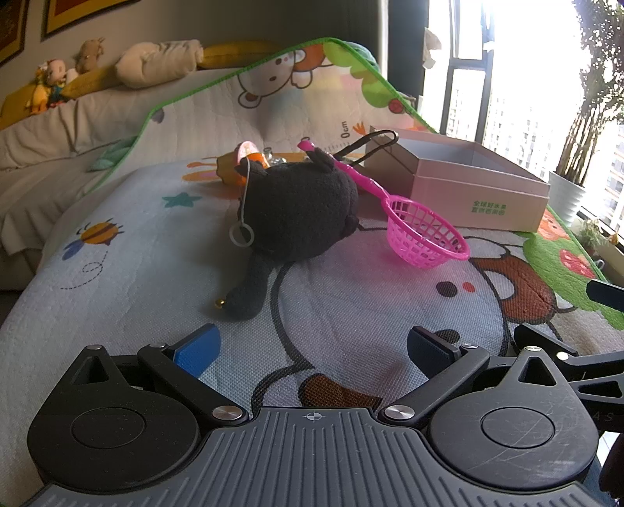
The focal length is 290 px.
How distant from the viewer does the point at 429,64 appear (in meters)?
1.380

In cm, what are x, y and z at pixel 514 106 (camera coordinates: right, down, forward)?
(183.8, -136.7, 191.5)

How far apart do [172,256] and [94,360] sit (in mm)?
144

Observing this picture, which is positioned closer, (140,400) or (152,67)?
(140,400)

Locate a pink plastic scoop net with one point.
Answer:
(425, 232)

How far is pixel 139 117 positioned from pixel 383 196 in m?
1.263

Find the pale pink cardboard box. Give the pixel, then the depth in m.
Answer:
(480, 187), 0.252 m

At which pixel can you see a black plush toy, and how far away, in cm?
[296,211], 17.9 cm

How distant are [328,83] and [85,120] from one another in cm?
117.9

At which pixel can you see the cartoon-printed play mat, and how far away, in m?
(351, 312), 0.175 m

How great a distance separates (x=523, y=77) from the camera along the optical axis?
168.6cm

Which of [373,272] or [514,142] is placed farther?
[514,142]

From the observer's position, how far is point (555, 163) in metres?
1.646

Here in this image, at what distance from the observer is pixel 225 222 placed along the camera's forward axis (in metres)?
0.260

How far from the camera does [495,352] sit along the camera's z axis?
14.7cm

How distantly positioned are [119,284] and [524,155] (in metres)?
2.858

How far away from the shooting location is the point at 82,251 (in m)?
0.195

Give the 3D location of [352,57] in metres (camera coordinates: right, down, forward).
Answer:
(0.095, -0.481, 0.578)

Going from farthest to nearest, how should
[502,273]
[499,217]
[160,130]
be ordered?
[160,130], [499,217], [502,273]

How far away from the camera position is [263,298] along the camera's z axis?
0.178 metres

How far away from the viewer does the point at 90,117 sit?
942 mm
